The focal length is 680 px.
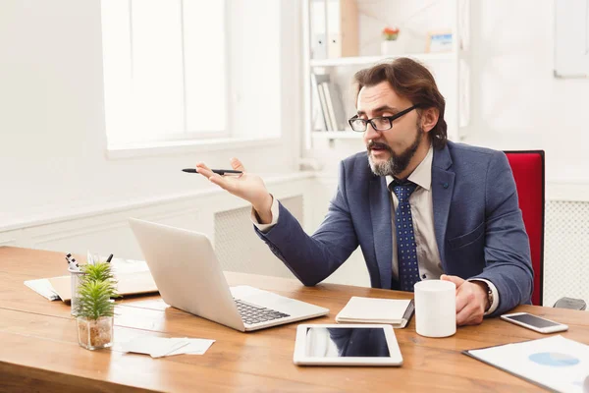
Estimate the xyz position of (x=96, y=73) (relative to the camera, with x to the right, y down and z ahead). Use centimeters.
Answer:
(-73, -46, 253)

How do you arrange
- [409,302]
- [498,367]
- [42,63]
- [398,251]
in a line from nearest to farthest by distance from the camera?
[498,367], [409,302], [398,251], [42,63]

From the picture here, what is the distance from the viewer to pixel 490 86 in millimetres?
3420

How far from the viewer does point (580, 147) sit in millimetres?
3244

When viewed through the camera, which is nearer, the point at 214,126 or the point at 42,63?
the point at 42,63

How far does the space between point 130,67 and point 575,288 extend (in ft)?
7.63

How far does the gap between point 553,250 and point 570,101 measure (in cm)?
71

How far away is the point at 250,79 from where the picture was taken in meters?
3.72

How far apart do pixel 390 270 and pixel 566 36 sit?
6.34 feet

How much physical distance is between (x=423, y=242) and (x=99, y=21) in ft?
4.87

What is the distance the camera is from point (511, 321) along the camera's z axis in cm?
139

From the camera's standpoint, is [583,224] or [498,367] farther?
[583,224]

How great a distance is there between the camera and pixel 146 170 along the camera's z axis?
9.20 feet

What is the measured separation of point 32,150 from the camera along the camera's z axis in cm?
229

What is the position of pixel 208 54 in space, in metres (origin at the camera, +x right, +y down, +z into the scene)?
(-0.45, -0.74, 3.59)

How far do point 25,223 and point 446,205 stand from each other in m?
1.32

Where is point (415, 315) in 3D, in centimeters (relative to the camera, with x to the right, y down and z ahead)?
(24, 24, 136)

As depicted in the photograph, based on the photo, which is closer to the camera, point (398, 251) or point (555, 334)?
point (555, 334)

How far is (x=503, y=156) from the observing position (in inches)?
73.2

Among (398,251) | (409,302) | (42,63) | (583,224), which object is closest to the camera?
(409,302)

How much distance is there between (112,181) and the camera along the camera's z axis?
2.62 m

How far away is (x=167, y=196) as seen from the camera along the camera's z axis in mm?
2846

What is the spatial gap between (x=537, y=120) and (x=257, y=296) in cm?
224
